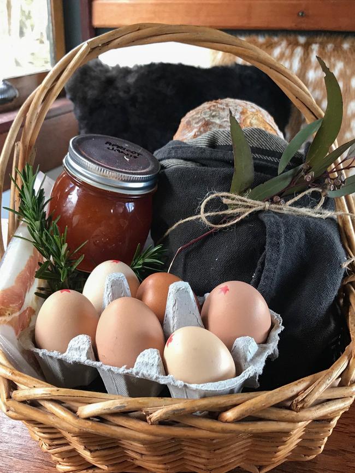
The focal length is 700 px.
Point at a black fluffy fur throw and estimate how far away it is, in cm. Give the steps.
Pixel: (162, 97)
Edge pixels: (74, 102), (280, 90)
Span in the image = sqrt((280 - 74)**2 + (102 - 90)**2) = 206 px
Real span ~ 26.1 cm
Distance from the camera = focal length * real span / span in the image = 700 * 26.1 / 206 = 88.7 cm
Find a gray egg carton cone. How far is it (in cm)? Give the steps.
Pixel: (152, 358)
Edge pixels: (34, 349), (276, 352)
Span in the image = sqrt((276 - 34)**2 + (352 - 349)**2) = 242 px
Real span ~ 15.0 cm
Distance from the camera = focal length * real span / span in the image = 700 * 15.0 / 242 = 43.4 cm
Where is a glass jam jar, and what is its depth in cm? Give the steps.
Pixel: (105, 198)
Edge pixels: (100, 262), (109, 137)
Span in the image = sqrt((109 - 100)**2 + (262 - 137)**2) = 125 px
Real span ~ 9.8 cm
Distance from the camera = focal length * real span / span in the image = 700 * 9.8 / 125 = 54.9 cm
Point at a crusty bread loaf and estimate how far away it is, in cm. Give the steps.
Pixel: (222, 118)
Edge pixels: (180, 121), (270, 115)
Span in the image = sqrt((270 - 180)**2 + (121 - 115)**2) = 90 px
Real span ~ 8.6 cm
Distance from the camera = focal length * real span / span in the image = 700 * 8.6 / 90 = 66.9 cm
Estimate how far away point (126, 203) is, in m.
0.54
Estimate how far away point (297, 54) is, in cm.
88.6
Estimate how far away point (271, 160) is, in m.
0.55
